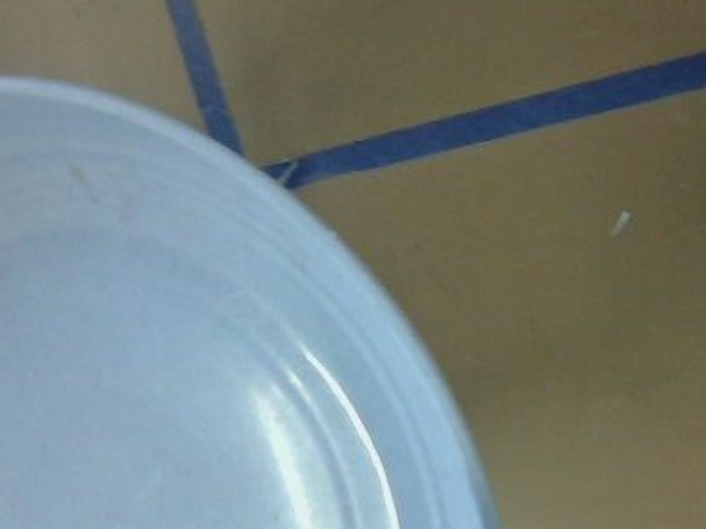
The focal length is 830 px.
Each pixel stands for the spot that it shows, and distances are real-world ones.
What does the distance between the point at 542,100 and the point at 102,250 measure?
14.2cm

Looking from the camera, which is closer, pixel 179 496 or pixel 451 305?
pixel 179 496

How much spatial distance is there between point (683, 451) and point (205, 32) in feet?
0.67

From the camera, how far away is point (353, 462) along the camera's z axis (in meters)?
0.16

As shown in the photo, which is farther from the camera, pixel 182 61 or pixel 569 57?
pixel 182 61

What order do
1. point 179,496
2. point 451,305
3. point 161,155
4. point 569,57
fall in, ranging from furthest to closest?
point 451,305, point 569,57, point 179,496, point 161,155

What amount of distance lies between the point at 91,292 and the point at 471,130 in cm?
13.2

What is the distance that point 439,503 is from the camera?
152 millimetres

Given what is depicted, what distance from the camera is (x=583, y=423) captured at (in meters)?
0.27

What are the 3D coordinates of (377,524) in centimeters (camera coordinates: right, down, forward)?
(0.5, 5.2, 16.3)

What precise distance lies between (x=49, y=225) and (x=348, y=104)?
0.12m

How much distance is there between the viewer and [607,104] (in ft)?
0.81

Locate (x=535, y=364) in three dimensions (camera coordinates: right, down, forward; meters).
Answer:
(0.060, 0.033, 0.266)

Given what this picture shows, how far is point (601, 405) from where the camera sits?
0.860 ft

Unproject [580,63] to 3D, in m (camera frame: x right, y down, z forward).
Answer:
(0.068, -0.060, 0.246)

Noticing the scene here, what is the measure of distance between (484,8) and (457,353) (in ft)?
0.36

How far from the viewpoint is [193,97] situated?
0.932ft

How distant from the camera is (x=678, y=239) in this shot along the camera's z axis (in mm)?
246

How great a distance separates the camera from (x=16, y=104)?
0.17 metres

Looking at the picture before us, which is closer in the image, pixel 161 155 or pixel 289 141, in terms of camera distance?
pixel 161 155

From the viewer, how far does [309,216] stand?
0.502ft

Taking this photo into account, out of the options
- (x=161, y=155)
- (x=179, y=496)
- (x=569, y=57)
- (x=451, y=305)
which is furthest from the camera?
(x=451, y=305)

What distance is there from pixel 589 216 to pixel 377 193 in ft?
0.22
